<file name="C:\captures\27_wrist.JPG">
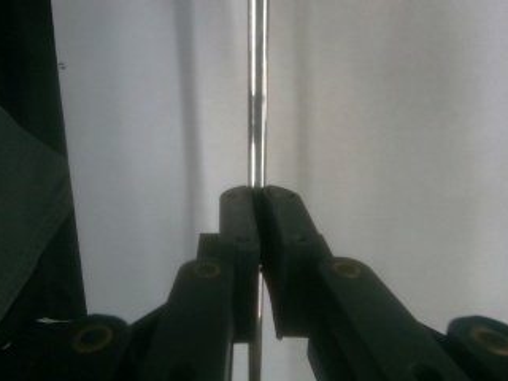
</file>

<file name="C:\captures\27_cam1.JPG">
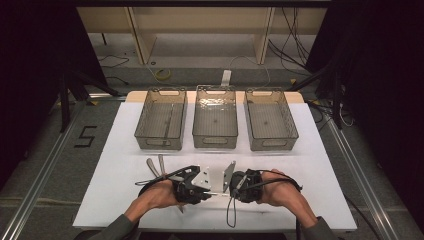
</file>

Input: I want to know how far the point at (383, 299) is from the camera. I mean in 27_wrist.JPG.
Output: 0.06 meters
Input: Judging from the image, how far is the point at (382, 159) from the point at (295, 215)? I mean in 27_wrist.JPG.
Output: 0.10 meters
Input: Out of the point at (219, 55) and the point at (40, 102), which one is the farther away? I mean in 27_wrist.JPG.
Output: The point at (40, 102)
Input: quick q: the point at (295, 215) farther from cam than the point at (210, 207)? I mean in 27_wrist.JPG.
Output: Nope
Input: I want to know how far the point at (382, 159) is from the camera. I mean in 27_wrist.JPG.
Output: 0.17 meters
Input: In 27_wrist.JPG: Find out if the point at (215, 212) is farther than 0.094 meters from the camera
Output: Yep
